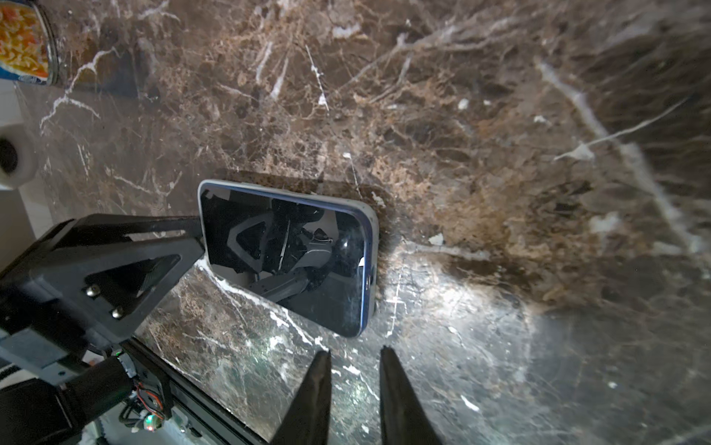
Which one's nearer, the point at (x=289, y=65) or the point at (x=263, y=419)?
point at (x=289, y=65)
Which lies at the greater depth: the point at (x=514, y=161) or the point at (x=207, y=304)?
point at (x=207, y=304)
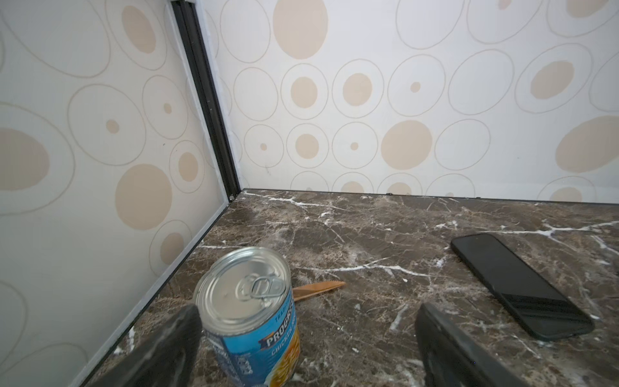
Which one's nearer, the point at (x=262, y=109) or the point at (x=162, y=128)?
point at (x=162, y=128)
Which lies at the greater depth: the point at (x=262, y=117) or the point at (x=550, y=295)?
point at (x=262, y=117)
